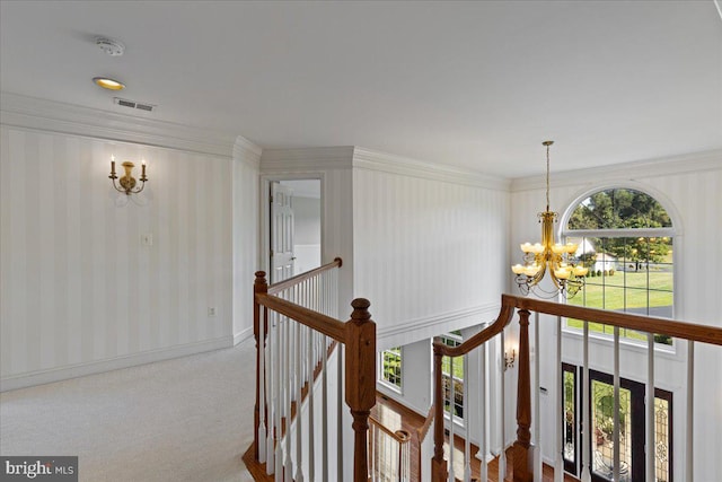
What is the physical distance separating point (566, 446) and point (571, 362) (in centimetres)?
131

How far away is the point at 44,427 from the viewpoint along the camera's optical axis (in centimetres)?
215

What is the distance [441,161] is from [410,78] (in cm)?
276

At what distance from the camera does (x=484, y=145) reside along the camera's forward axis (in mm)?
4105

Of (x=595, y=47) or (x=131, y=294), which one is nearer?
(x=595, y=47)

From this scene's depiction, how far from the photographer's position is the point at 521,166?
17.3 feet

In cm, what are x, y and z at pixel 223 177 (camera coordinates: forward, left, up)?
(370, 151, 69)

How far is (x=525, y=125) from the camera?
3.39m

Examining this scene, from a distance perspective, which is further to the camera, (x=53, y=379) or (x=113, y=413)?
(x=53, y=379)

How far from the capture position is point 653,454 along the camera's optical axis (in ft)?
3.91

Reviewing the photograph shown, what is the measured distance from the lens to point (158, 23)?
5.83 feet

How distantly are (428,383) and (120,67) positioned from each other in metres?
6.58

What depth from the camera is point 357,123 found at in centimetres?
337

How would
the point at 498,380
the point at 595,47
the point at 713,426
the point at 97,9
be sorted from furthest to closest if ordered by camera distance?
the point at 498,380 > the point at 713,426 > the point at 595,47 > the point at 97,9

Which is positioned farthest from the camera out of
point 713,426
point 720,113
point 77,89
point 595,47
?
point 713,426

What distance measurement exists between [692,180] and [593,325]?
97.9 inches

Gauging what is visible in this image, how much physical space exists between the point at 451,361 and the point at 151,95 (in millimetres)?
2955

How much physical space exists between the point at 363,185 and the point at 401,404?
5168 mm

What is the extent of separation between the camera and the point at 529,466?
65.0 inches

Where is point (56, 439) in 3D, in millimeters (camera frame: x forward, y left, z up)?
(2016, 1821, -1189)

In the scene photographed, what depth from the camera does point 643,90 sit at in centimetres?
261

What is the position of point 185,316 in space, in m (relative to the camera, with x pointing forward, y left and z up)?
(3.42, 1.78, -0.77)
